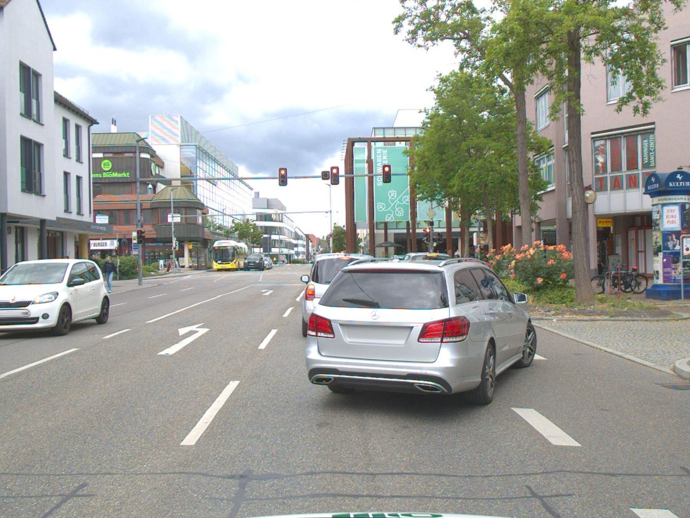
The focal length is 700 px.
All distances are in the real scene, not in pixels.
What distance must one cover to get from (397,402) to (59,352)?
20.8 feet

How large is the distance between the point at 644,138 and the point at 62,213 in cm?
3268

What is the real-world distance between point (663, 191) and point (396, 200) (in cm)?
4833

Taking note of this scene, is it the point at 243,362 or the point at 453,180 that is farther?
the point at 453,180

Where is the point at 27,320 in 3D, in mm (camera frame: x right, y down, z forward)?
(-6222, 1158, 13704)

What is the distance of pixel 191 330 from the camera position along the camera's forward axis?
1423 cm

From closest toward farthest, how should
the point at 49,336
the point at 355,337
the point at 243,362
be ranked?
the point at 355,337 < the point at 243,362 < the point at 49,336

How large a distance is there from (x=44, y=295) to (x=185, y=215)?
66.1 metres

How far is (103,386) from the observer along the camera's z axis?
8.31m

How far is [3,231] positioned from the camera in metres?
29.7

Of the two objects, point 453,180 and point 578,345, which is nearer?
point 578,345

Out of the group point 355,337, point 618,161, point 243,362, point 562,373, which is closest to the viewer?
point 355,337

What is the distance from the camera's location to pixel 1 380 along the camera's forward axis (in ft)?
28.4

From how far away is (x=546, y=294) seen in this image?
67.8 feet

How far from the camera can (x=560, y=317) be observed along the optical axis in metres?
16.9

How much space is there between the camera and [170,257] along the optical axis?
79558 millimetres

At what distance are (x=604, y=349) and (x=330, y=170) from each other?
29952 mm

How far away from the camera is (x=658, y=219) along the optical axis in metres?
23.7

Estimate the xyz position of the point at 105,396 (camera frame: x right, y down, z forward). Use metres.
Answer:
(-2.62, 1.43, 7.63)

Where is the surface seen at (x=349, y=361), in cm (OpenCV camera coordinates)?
(4, 94, 676)

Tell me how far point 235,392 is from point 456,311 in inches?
113

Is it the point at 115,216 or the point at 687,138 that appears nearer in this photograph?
the point at 687,138

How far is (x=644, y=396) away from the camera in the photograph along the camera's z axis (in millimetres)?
7909
